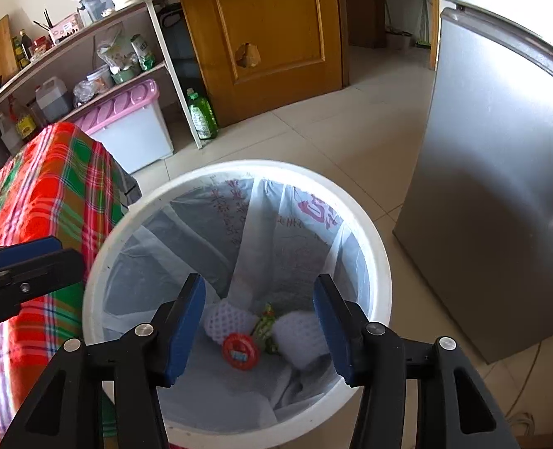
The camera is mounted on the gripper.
<question>Which would the camera see as farther away: the surface at (95,181) or the white bin seen at (93,291)?
a: the white bin seen at (93,291)
b: the surface at (95,181)</question>
<answer>b</answer>
<question>Is the translucent bag seen at (283,237) more distant from the camera than 0.2 m?
a: Yes
b: No</question>
<answer>a</answer>
<question>Estimate depth: the green bottle seen at (201,115).
a: 0.39 m
b: 0.63 m
c: 1.02 m
d: 1.65 m</question>
<answer>c</answer>
<question>The surface at (113,259): more than 0.3 m from the lens or not?
a: Yes
b: No</question>
<answer>b</answer>
<question>Depth to the green-and-yellow wrapper seen at (265,326), please.
a: 0.92 m
b: 0.31 m
c: 0.53 m</question>
<answer>b</answer>
<question>Which is nearest the camera out of the tiled floor seen at (342,129) and the shelf seen at (93,30)?
a: the shelf
b: the tiled floor</question>
<answer>a</answer>
<question>Which sits in front relative to the camera, the surface at (154,270) or the wooden door seen at (259,22)?
a: the wooden door seen at (259,22)
b: the surface at (154,270)</question>
<answer>b</answer>
